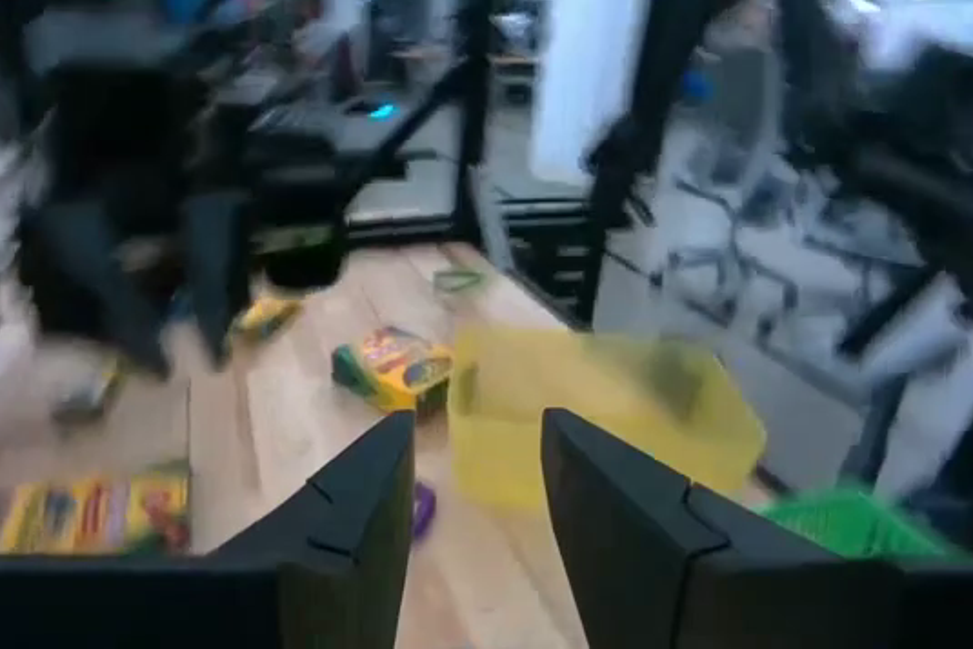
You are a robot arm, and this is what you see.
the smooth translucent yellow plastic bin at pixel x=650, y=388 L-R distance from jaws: 16.2 centimeters to the right.
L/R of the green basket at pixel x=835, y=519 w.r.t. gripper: Right.
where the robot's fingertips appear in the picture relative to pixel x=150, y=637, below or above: Above.
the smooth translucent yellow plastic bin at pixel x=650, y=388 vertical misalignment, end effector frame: 14.4 centimeters down.
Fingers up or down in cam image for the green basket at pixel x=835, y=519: Down.
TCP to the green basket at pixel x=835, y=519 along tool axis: 16.0 centimeters.
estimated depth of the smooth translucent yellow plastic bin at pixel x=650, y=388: 45.6 centimeters.
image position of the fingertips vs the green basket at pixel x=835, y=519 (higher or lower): Higher.
